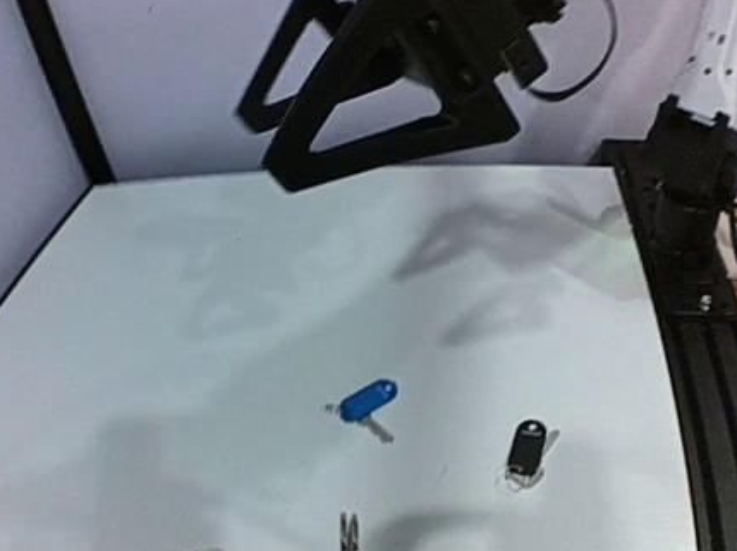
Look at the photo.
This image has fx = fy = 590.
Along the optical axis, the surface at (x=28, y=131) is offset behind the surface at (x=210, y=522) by 30cm.
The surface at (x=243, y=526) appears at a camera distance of 38cm.
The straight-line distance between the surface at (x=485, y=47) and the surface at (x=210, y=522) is 35cm.
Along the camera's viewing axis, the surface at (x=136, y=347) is 53cm out.
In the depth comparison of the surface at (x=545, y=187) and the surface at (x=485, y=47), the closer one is the surface at (x=485, y=47).
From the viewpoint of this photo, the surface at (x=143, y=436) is 44cm away.
